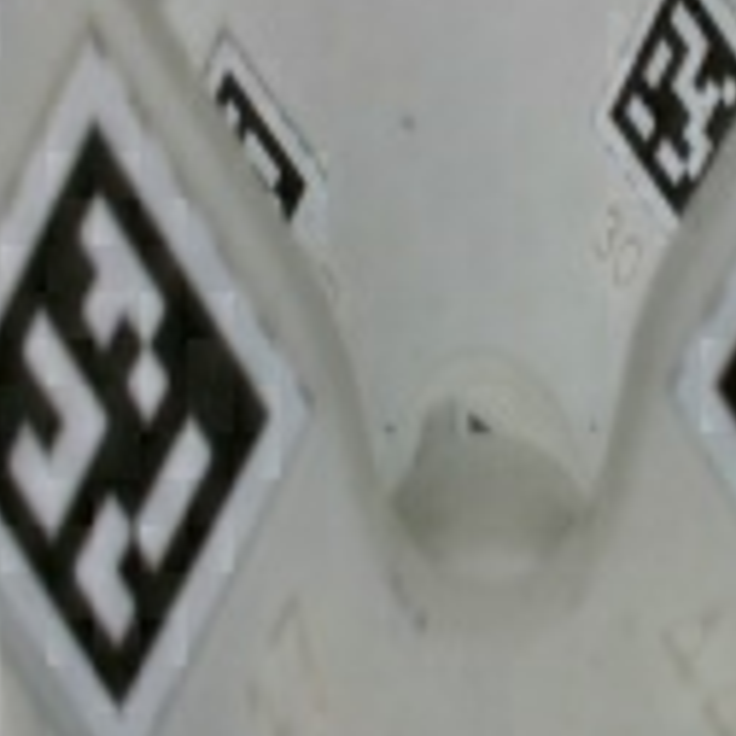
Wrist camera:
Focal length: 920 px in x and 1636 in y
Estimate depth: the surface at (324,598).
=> About 8.1 cm.
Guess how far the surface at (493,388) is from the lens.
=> About 18.7 cm.
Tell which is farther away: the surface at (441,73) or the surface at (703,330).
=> The surface at (441,73).
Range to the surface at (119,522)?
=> About 8.1 cm.
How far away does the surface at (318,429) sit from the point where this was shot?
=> About 7.9 cm.
